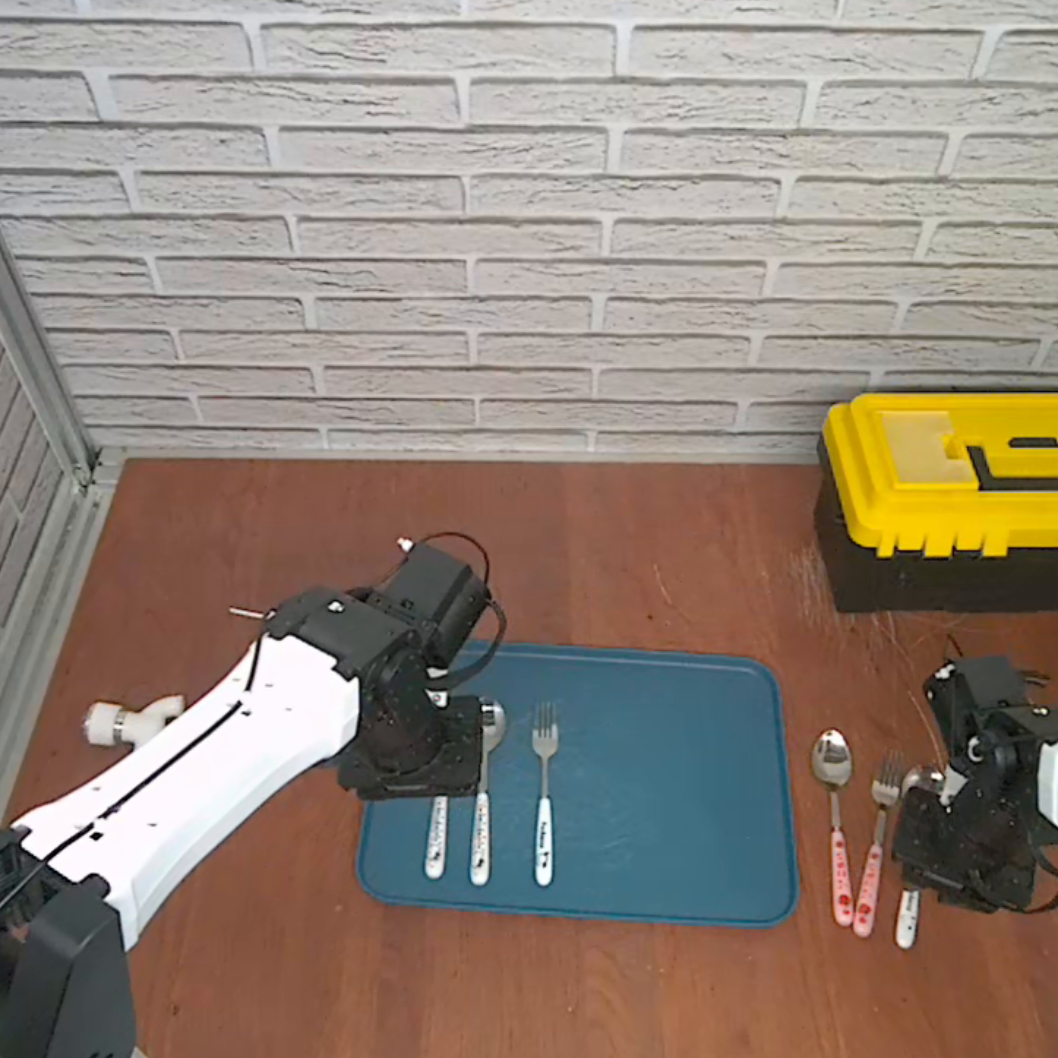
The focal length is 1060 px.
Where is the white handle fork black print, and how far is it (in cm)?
(545, 735), 99.7 cm
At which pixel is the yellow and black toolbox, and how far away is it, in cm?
(927, 504), 97.7 cm
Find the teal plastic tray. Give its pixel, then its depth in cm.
(672, 770), 97.8 cm
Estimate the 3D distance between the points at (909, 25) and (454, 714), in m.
0.681
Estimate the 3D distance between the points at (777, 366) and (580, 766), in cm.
50.1
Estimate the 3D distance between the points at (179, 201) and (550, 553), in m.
0.511
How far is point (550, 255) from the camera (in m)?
1.061
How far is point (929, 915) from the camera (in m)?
0.897
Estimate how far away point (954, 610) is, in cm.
109.7
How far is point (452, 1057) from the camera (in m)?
0.827
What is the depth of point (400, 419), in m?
1.227
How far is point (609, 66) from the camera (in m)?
0.914
